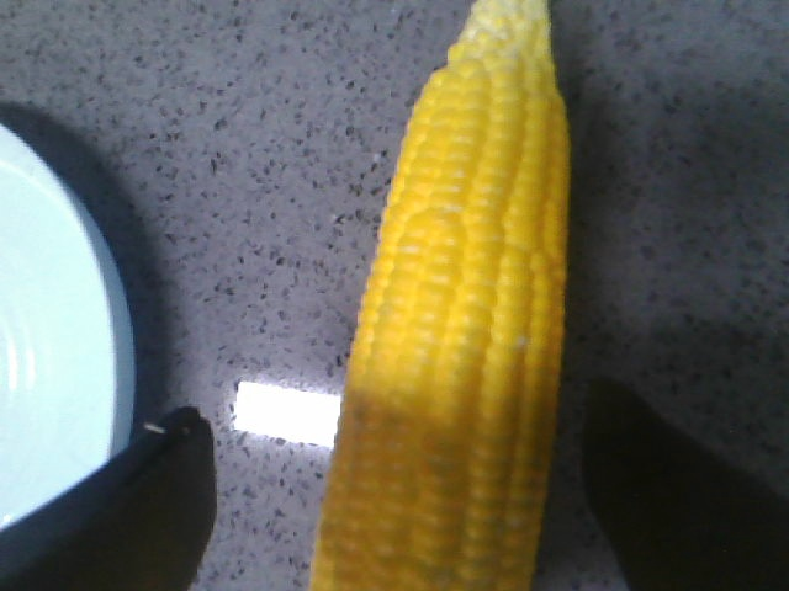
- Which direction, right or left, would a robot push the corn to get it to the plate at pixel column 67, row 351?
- left
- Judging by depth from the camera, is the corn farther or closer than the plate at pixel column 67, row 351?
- closer
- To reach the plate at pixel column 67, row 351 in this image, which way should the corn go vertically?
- up
